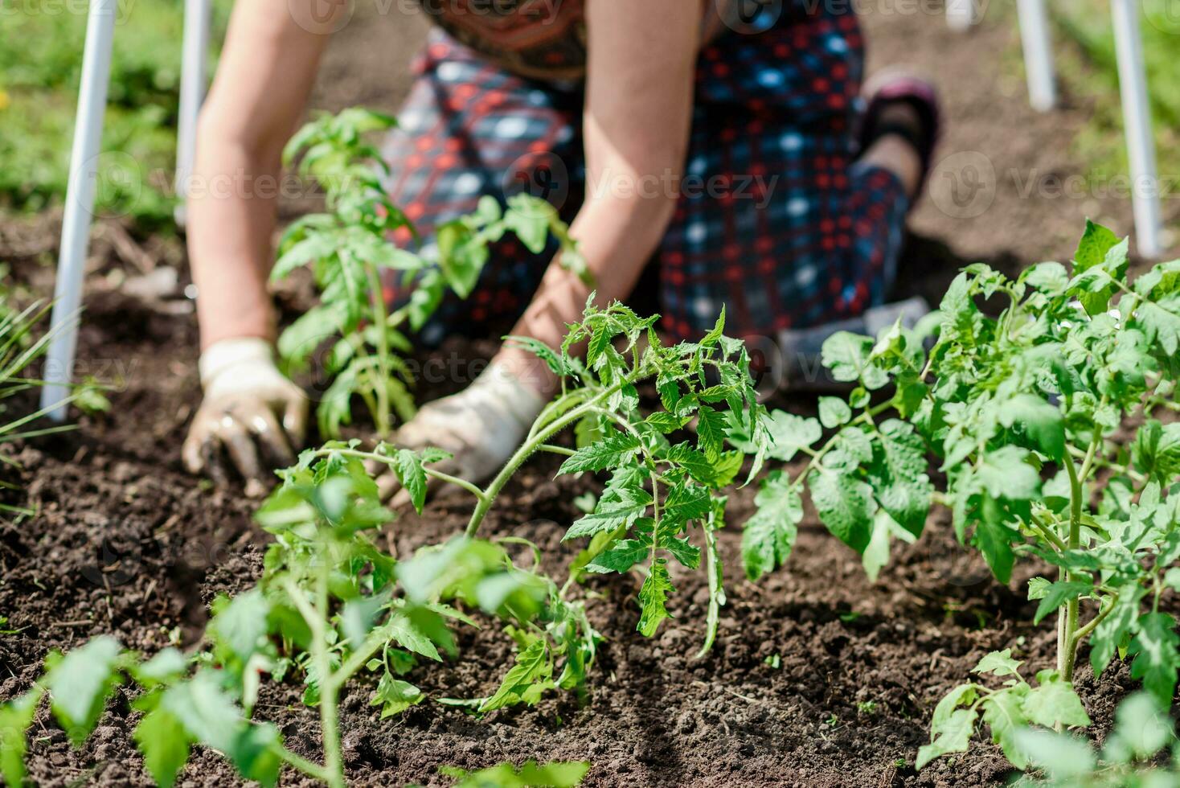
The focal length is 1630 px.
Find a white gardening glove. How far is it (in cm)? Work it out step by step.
Pixel: (471, 427)
Opposite edges: (378, 484), (534, 389)
Size in the image = √((534 − 378)² + (484 − 389)²) = 183 px
True size ≈ 16.4 cm
Distance = focal length × true size ÷ size in the image = 1630 × 16.4 ÷ 183 = 146.1 cm
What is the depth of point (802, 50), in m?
1.82
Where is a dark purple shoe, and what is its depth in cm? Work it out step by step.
Pixel: (915, 99)
Opposite edges: (879, 73), (929, 174)
Size in the image = √((929 − 879)² + (174 − 73)²) = 113 px
True size ≈ 14.1 cm
Distance = focal length × true size ÷ size in the image = 1630 × 14.1 ÷ 113 = 203.4 cm
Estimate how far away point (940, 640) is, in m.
1.34
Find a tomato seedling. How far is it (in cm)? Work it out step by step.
Pixel: (370, 254)
Opposite edges: (338, 436), (395, 121)
Size in the image = √((395 − 338)² + (436 − 121)²) = 320 px
True size ≈ 28.2 cm
Distance = focal length × true size ÷ size in the image = 1630 × 28.2 ÷ 320 = 143.6 cm
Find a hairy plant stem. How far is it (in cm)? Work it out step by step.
Pixel: (1071, 605)
Opposite edges: (1064, 679), (1091, 442)
Size in the image = √((1091 − 1064)² + (679 − 442)²) = 239 px
True size ≈ 17.2 cm
Distance = focal length × true size ÷ size in the image = 1630 × 17.2 ÷ 239 = 117.3 cm
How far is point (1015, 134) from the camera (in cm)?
225.8
